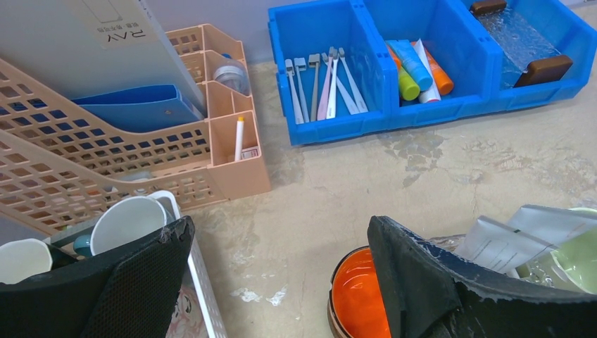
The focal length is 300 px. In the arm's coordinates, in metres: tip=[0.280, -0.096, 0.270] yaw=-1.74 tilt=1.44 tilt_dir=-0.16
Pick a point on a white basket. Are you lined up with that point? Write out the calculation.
White basket: pixel (197, 281)
Going straight down, the gripper lands at: (313, 317)
Error right in the picture ≈ -0.113 m
Error up in the picture ≈ 0.020 m
Picture right, in the arm's axes = (cos(yaw), sin(yaw)) = (cos(-1.74), sin(-1.74)) = (-0.168, -0.986)
Picture up, in the arm's axes = (-sin(yaw), cos(yaw)) = (0.986, -0.168)
Move = error right · picture right + error up · picture up = -0.113 · (-0.168, -0.986) + 0.020 · (0.986, -0.168) = (0.039, 0.108) m
Target = tip + move = (0.280, -0.096) + (0.039, 0.108) = (0.319, 0.012) m
Length of the move = √(0.039² + 0.108²) = 0.115 m
Lined up (within 0.02 m)? 0.115 ≥ 0.02, so no
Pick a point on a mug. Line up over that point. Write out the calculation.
Mug: pixel (358, 296)
Going straight down, the gripper lands at: (313, 317)
Error right in the picture ≈ 0.053 m
Error up in the picture ≈ 0.013 m
Picture right, in the arm's axes = (cos(yaw), sin(yaw)) = (cos(-1.74), sin(-1.74)) = (-0.168, -0.986)
Picture up, in the arm's axes = (-sin(yaw), cos(yaw)) = (0.986, -0.168)
Move = error right · picture right + error up · picture up = 0.053 · (-0.168, -0.986) + 0.013 · (0.986, -0.168) = (0.004, -0.054) m
Target = tip + move = (0.280, -0.096) + (0.004, -0.054) = (0.284, -0.150) m
Length of the move = √(0.004² + (-0.054)²) = 0.054 m
Lined up to begin with (within 0.02 m)? 0.054 ≥ 0.02, so no
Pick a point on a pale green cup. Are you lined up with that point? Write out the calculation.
Pale green cup: pixel (570, 260)
Going straight down, the gripper lands at: (313, 317)
Error right in the picture ≈ 0.277 m
Error up in the picture ≈ 0.041 m
Picture right, in the arm's axes = (cos(yaw), sin(yaw)) = (cos(-1.74), sin(-1.74)) = (-0.168, -0.986)
Picture up, in the arm's axes = (-sin(yaw), cos(yaw)) = (0.986, -0.168)
Move = error right · picture right + error up · picture up = 0.277 · (-0.168, -0.986) + 0.041 · (0.986, -0.168) = (-0.006, -0.280) m
Target = tip + move = (0.280, -0.096) + (-0.006, -0.280) = (0.274, -0.376) m
Length of the move = √((-0.006)² + (-0.280)²) = 0.280 m
Lined up (within 0.02 m)? 0.280 ≥ 0.02, so no
